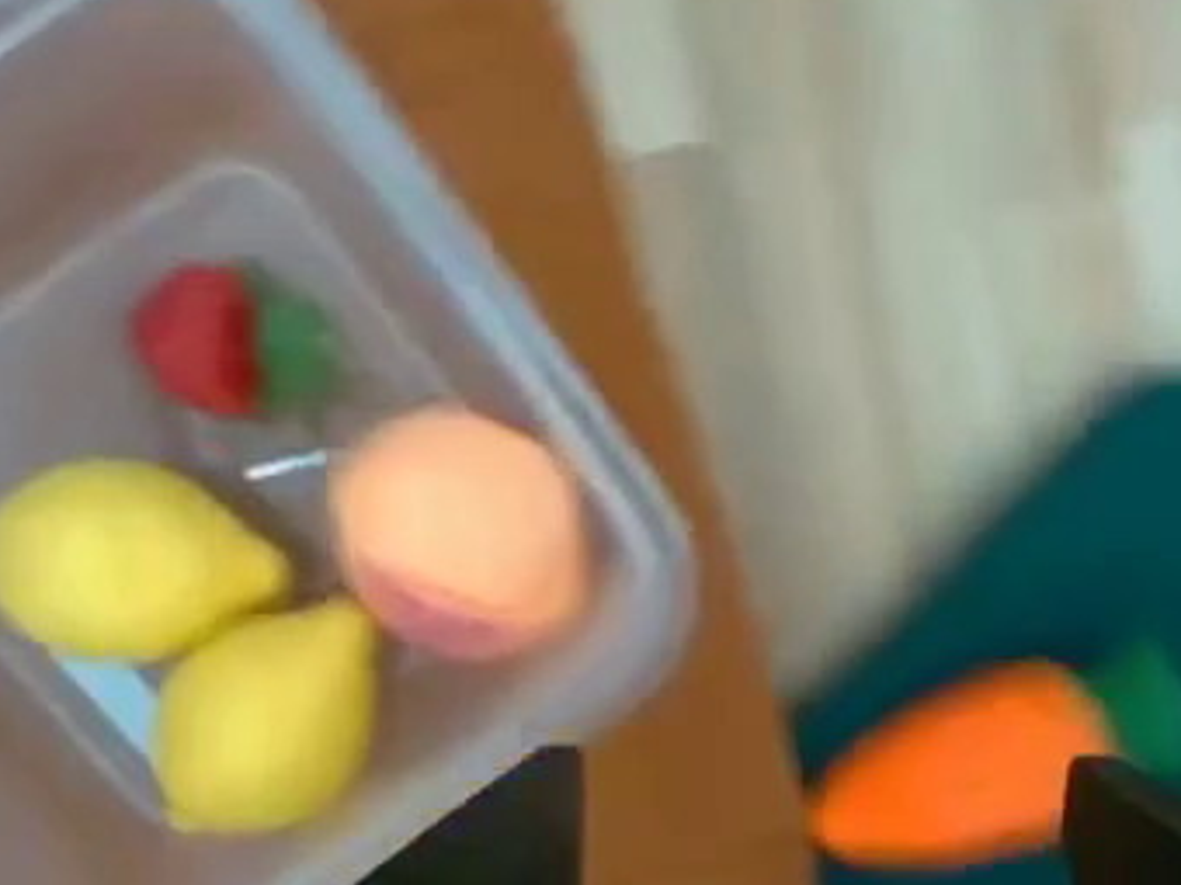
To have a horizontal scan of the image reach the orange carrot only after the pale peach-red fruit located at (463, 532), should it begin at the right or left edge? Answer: left
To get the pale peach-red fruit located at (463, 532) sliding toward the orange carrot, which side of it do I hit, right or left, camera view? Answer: left
